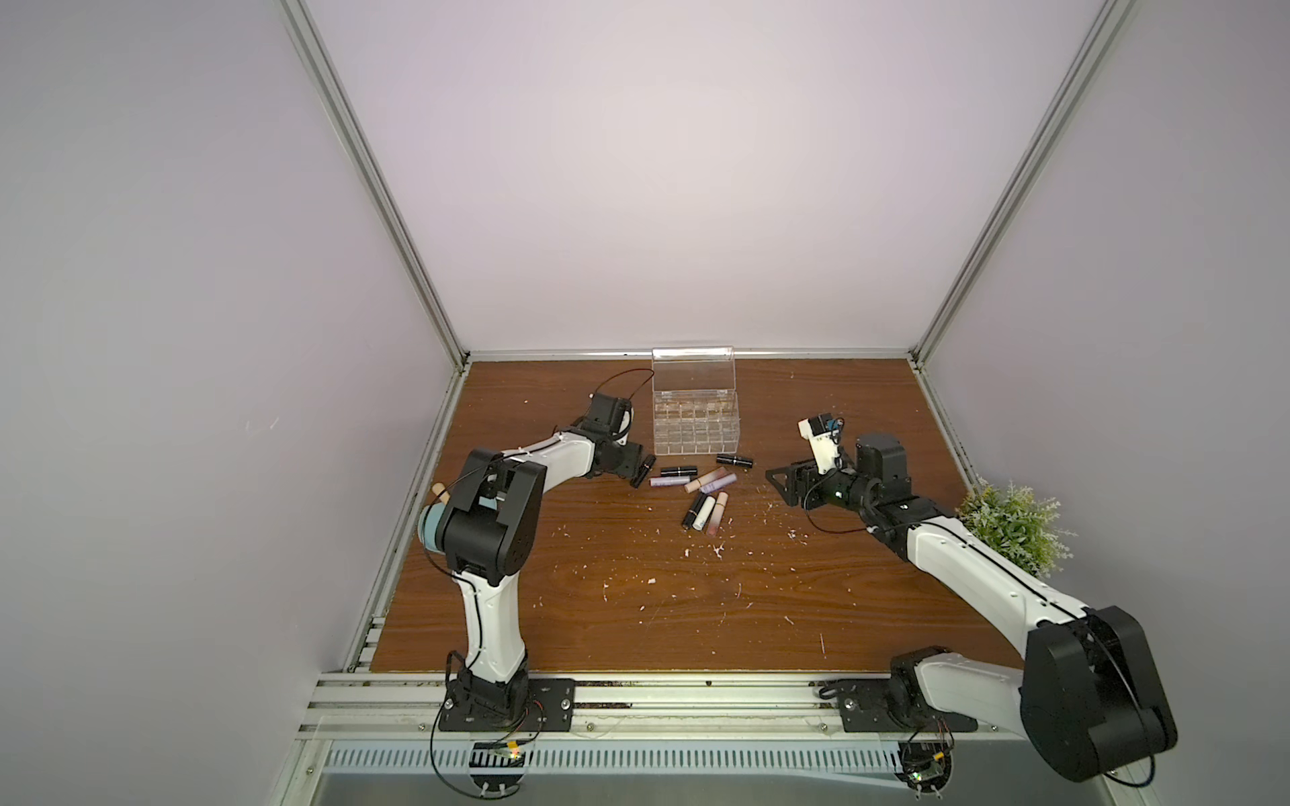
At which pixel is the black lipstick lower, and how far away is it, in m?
(699, 498), 0.971 m
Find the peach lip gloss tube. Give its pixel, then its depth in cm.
(693, 485), 98.5 cm
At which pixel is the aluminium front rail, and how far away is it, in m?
(611, 707), 0.760 m
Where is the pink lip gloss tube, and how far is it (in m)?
(719, 511), 0.945 m
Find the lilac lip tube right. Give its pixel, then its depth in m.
(726, 480), 0.994 m
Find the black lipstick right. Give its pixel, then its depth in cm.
(722, 457), 103.5 cm
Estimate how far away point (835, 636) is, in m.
0.816
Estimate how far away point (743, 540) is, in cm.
92.2
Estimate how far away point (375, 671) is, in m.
0.797
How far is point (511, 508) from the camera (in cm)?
53.6
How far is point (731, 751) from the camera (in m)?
0.715
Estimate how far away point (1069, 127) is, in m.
0.819
